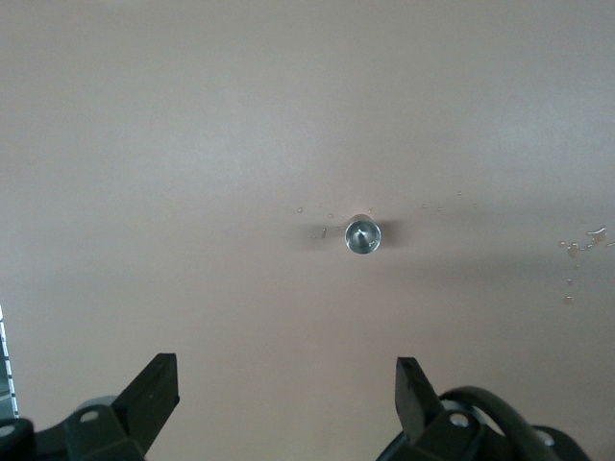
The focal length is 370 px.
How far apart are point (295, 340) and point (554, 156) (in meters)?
0.518

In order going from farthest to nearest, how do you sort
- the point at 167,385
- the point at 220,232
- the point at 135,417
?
the point at 220,232
the point at 167,385
the point at 135,417

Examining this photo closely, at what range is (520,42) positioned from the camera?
550 millimetres

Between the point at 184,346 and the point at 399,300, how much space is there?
1.312 ft

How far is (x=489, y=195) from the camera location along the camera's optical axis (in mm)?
589

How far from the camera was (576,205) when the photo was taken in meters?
0.577

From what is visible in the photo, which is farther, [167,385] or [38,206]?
[38,206]

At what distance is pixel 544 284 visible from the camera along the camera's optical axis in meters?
0.601

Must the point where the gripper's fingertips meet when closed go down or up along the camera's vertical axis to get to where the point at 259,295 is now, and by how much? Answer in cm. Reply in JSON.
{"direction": "down", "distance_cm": 4.5}

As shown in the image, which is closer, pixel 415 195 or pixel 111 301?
pixel 415 195

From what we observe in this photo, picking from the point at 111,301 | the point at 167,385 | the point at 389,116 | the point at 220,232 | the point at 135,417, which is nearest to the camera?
the point at 135,417

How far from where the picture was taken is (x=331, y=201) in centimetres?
61.9

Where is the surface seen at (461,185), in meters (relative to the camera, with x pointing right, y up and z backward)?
(0.241, 0.078, -0.592)

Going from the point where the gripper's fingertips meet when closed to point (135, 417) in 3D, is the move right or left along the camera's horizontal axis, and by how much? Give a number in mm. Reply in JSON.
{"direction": "left", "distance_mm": 47}

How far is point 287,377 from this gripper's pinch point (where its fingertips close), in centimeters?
55.0

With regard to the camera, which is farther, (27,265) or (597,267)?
(27,265)

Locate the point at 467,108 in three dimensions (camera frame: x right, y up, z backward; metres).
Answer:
(0.243, 0.196, -0.572)

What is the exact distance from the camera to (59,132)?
2.139 ft

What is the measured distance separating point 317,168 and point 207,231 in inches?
8.73

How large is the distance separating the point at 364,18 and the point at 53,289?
2.403 feet

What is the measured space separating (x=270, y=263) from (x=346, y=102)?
295mm

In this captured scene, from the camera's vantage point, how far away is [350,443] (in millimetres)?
682

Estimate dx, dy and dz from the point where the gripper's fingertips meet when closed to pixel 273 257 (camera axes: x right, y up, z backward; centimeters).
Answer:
(-5.4, 2.2, -48.0)

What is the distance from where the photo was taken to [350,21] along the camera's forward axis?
572 mm

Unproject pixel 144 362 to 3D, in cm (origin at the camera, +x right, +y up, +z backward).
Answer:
(-31.6, -24.4, -70.4)

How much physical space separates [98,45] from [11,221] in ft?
1.192

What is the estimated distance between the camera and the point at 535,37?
0.547m
